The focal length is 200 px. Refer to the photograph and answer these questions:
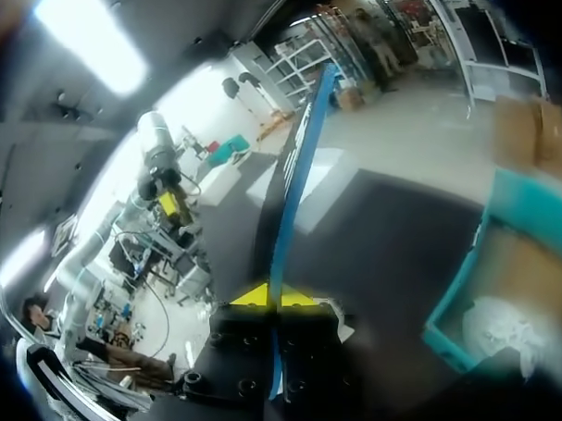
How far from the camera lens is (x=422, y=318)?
244 mm

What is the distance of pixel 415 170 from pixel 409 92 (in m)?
1.930

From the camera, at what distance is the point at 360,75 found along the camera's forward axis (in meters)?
2.513

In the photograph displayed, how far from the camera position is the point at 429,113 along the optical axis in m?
1.676

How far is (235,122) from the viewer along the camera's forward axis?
426.5 cm

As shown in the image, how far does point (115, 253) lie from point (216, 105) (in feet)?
14.461

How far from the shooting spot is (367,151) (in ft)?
6.657

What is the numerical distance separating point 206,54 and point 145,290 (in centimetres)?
595.8

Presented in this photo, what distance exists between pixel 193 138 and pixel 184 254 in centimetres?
127.2

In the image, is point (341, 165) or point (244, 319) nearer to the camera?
point (244, 319)

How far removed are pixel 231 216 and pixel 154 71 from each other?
4.398 metres

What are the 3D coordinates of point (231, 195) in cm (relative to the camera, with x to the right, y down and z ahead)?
(-33.0, -9.8, 126.2)

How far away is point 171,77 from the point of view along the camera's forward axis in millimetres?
3131

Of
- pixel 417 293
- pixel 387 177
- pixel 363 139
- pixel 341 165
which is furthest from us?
pixel 363 139

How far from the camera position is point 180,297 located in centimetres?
237.8

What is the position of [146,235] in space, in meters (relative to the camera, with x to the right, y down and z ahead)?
(-1.567, 0.287, 1.887)

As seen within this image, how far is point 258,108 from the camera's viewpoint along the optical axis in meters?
4.448

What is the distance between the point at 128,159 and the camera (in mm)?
3223

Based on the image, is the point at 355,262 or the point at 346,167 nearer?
the point at 355,262

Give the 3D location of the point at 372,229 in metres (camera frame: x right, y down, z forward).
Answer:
(0.231, 0.046, 0.455)

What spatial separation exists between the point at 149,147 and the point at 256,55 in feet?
17.314

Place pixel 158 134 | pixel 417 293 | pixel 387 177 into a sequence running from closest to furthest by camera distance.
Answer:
pixel 417 293 → pixel 158 134 → pixel 387 177

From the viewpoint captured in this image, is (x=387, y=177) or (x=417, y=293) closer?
(x=417, y=293)
